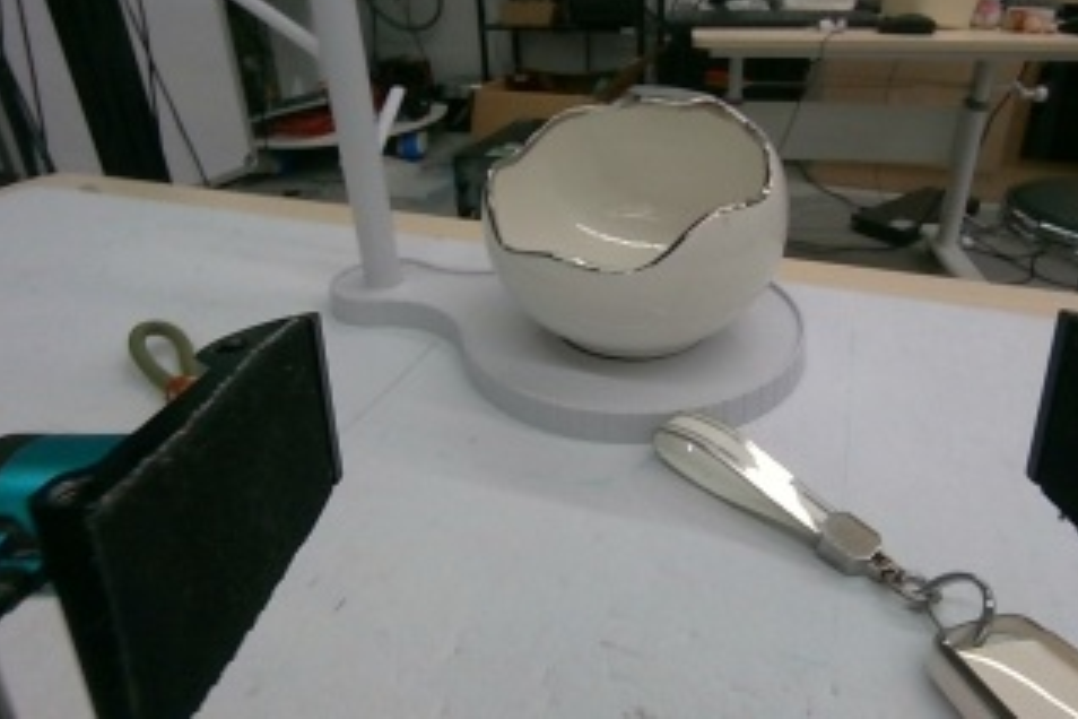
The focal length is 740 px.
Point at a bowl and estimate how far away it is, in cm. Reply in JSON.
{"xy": [635, 201], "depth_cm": 38.2}
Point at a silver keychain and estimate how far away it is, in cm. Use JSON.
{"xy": [1005, 669], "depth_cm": 19.5}
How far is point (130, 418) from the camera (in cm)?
32.0
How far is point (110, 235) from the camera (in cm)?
51.4
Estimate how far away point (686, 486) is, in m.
0.279
